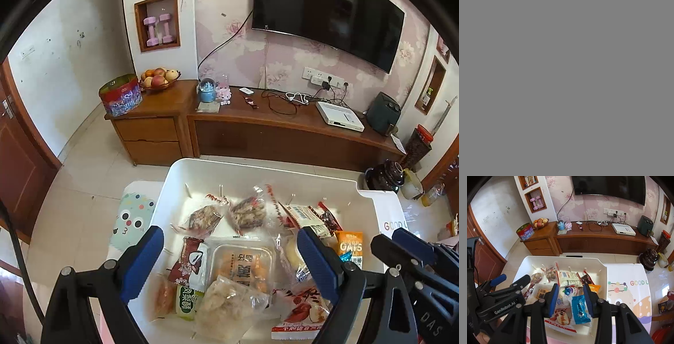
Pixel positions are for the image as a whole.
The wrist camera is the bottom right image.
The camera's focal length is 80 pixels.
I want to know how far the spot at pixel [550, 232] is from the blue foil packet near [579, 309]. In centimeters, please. 92.8 cm
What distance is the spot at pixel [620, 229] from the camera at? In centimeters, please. 83.9 cm
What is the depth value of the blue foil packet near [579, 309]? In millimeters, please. 166 mm
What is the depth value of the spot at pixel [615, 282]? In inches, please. 10.2 in
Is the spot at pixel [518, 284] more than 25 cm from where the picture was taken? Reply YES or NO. NO
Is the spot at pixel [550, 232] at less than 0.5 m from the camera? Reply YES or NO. NO
